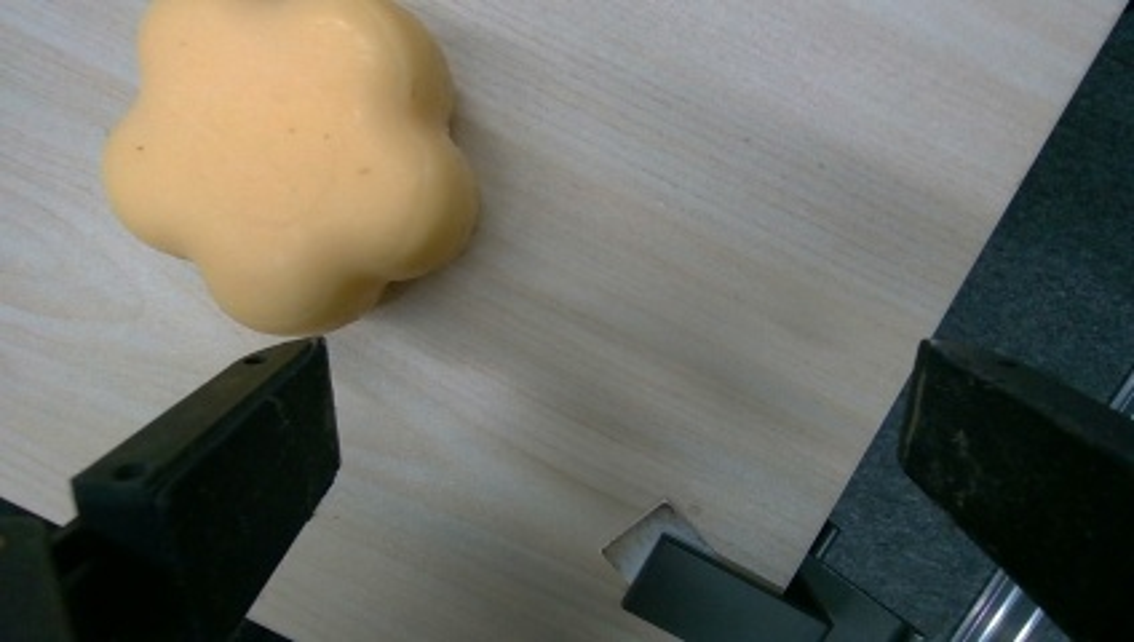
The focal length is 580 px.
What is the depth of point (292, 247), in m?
0.104
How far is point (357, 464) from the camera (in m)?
0.145
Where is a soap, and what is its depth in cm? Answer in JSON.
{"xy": [295, 161], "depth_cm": 10.2}
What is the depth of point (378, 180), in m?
0.102
